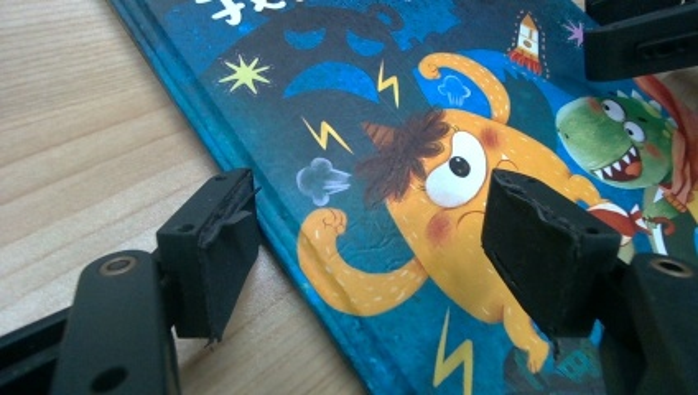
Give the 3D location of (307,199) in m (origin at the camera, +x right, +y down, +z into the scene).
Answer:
(-0.013, 0.001, 0.111)

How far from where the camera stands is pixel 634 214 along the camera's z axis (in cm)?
14.7

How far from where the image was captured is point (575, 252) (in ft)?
0.22

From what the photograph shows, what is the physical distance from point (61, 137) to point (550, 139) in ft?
0.60

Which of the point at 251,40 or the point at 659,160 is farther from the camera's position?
the point at 659,160

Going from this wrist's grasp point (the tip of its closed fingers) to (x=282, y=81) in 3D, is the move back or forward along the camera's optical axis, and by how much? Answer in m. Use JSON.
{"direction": "forward", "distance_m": 0.020}

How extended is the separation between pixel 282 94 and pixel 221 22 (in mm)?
42

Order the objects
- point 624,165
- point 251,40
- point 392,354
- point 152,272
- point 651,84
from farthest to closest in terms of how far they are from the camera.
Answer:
point 651,84 → point 624,165 → point 251,40 → point 392,354 → point 152,272

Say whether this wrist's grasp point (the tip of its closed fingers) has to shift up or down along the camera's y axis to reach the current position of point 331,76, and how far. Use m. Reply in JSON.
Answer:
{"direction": "up", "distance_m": 0.049}

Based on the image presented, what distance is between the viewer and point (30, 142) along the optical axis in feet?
0.35

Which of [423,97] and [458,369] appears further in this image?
[423,97]

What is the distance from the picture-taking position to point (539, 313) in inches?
3.11

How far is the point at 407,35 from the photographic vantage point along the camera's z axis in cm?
15.9

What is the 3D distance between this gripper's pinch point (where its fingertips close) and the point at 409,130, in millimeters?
35

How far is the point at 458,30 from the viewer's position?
0.17 m

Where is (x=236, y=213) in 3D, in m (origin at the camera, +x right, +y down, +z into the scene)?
(-0.027, 0.004, 0.084)

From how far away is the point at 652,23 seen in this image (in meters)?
0.15

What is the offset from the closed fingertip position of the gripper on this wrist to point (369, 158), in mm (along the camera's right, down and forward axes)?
(-3, -15, 6)

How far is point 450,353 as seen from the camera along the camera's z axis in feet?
0.35

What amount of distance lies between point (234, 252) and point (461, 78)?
4.91 inches

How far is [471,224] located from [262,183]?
6.7 cm

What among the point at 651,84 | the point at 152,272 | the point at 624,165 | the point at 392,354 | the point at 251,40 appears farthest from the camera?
the point at 651,84

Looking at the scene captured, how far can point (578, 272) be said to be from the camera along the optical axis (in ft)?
0.23

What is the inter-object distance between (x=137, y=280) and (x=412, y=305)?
77 millimetres

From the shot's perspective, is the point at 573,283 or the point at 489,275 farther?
the point at 489,275

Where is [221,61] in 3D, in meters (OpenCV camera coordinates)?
(-0.046, -0.049, 0.129)
